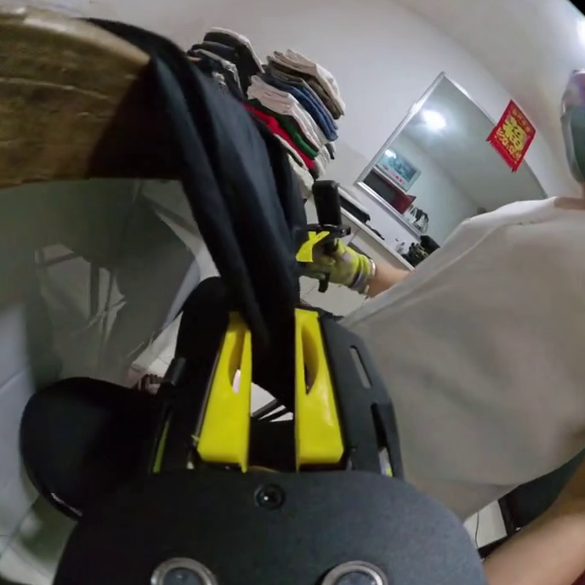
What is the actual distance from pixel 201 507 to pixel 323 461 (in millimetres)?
35

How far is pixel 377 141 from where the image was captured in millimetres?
1643

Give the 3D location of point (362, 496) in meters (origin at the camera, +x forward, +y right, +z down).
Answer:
(0.043, 0.018, 0.048)

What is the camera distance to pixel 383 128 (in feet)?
5.239

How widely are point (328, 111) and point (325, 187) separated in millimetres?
636

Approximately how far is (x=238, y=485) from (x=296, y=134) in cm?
94.2

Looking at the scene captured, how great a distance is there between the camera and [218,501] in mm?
40

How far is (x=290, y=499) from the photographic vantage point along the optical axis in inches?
1.65

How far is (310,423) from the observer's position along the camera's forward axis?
67 mm

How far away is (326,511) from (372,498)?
12mm

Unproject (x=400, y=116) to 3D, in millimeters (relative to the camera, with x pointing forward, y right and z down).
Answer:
(1539, 876, -1434)

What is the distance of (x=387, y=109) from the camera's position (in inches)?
60.02

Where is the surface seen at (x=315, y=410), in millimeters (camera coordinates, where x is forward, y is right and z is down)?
(71, 8, 38)

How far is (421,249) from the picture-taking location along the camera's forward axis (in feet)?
5.320

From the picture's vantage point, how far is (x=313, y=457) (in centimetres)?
5.8

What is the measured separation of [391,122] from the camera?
156.9cm

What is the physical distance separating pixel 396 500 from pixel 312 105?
0.956m
